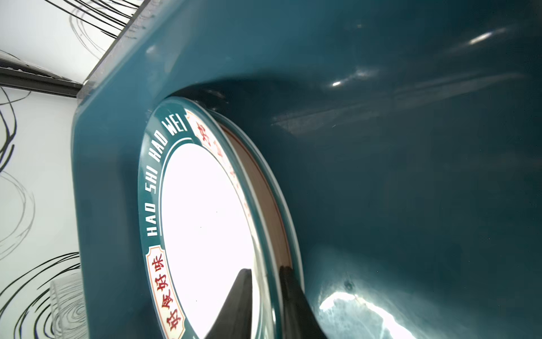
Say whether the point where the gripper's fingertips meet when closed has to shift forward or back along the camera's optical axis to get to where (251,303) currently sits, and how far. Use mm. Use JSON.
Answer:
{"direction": "back", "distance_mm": 19}

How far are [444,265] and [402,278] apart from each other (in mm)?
18

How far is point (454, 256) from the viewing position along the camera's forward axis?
79mm

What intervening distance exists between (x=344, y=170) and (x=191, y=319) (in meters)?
0.184

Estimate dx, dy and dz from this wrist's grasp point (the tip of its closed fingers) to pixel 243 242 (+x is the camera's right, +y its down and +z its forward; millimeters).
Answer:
(-14, -2, 38)

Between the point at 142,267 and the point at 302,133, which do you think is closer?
the point at 302,133

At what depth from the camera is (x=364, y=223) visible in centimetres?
9.9

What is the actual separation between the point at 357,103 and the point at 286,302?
8.9 cm

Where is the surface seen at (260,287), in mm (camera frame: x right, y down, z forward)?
(-2, 48, 82)

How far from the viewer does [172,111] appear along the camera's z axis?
5.21 inches

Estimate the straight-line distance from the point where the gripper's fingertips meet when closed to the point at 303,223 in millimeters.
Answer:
40

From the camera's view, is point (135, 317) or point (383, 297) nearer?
point (383, 297)

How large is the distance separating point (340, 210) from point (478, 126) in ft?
0.209

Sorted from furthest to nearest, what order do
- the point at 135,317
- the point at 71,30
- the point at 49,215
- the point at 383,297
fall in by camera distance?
the point at 49,215 > the point at 71,30 > the point at 135,317 > the point at 383,297

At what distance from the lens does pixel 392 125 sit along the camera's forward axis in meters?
0.088

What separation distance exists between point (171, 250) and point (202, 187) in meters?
0.086

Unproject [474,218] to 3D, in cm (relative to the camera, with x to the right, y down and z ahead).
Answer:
(8.3, 1.8, 7.5)

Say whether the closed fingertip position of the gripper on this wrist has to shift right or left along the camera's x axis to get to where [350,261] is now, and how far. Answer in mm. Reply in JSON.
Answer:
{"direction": "right", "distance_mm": 49}

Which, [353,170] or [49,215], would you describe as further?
[49,215]

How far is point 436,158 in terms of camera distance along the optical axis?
80 mm

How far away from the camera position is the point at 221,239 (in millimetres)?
147

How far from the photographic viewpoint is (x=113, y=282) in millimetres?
206

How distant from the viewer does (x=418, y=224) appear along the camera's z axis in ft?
0.281

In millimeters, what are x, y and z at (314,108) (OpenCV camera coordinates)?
(28, -32, 107)

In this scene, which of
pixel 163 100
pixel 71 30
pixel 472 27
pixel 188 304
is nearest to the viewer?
pixel 472 27

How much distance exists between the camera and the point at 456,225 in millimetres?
78
